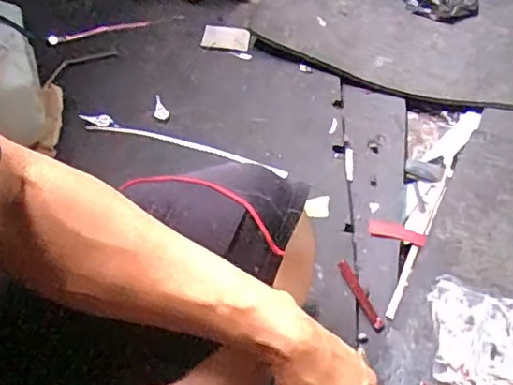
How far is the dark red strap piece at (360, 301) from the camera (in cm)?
65.4
